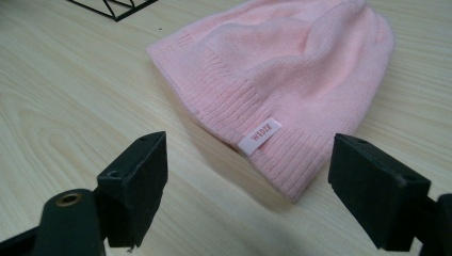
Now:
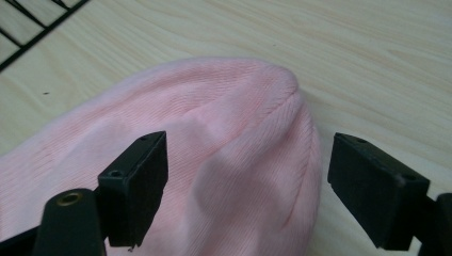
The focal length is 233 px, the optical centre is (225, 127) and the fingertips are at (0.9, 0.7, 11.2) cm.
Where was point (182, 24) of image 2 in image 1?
out of view
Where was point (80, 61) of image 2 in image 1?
[183, 14]
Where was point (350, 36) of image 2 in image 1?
out of view
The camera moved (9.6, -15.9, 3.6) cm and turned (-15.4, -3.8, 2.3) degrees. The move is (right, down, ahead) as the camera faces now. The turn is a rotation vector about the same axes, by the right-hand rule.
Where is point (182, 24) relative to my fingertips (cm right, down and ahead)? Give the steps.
Same point in image 1: out of view, so can't triangulate
Depth by eye ≈ 22.1 cm
Right of the camera = (x - centre x) × depth / focal length = (182 - 225) × 22.1 / 233 = -4.1 cm
Down from the camera = (y - centre y) × depth / focal length = (24 - 127) × 22.1 / 233 = -9.8 cm
From the fingertips = (right, down, depth) - fingertips = (-4.1, -9.8, 22.1) - (0.9, 0.7, 11.2) = (-5.0, -10.5, 10.9) cm
Would the fingertips close on that exact spot? no
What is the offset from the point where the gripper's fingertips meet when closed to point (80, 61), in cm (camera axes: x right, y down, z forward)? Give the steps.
Same point in image 1: (183, 14)
Lens distortion: small
With the camera's turn undone = (183, 14) rotated by (15.4, 3.8, -2.3) degrees = (186, -73)
Parallax in y = -73 - 61 = -134 px
Pixels from centre = -73 - 127 = -200 px
Depth = (focal length × move down - pixels from centre × move ahead) / parallax = (233 × (-15.9) - (-200) × 3.6) / (-134) = (-3704.7 - (-720)) / (-134) = -2984.7 / (-134) = 22.3 cm
Right of the camera ≈ -14.1 cm
Down from the camera ≈ -6.4 cm
From the fingertips = (right, down, depth) - fingertips = (-14.1, -6.4, 22.3) - (0.9, 0.7, 11.2) = (-15.0, -7.1, 11.1) cm
Would the fingertips close on that exact spot? no
